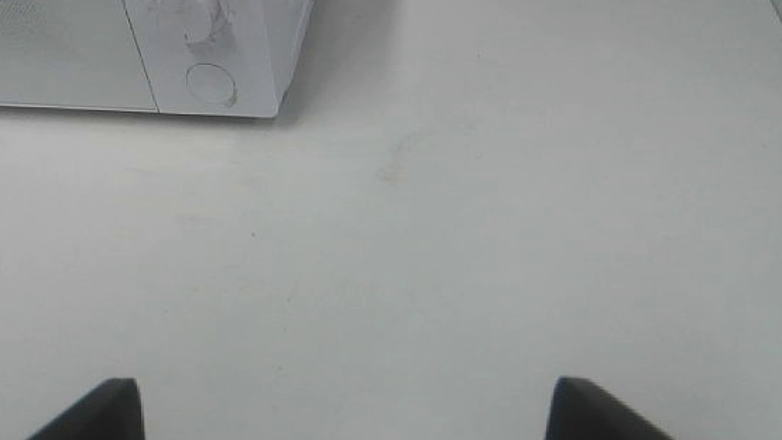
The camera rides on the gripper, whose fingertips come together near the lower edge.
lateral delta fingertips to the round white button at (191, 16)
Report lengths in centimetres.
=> Left 8.6 centimetres
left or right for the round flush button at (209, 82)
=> Left
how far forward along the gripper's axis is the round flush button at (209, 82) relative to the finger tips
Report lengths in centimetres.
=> 41.3 centimetres
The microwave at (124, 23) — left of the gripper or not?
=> Yes
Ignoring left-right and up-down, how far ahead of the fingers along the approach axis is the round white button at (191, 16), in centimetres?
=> 36.8 centimetres
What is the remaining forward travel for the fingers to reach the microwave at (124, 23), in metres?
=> 0.398 metres
